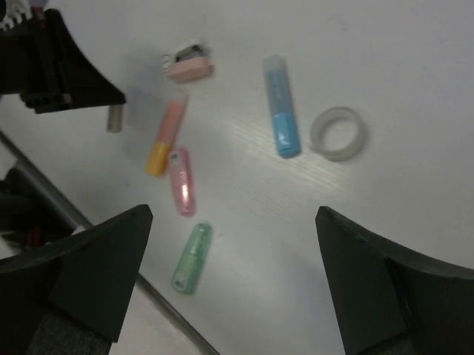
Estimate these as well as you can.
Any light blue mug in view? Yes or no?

No

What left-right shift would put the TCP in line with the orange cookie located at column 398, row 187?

I don't see the orange cookie anywhere in the frame.

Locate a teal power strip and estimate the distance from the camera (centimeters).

No teal power strip in view, so I can't say.

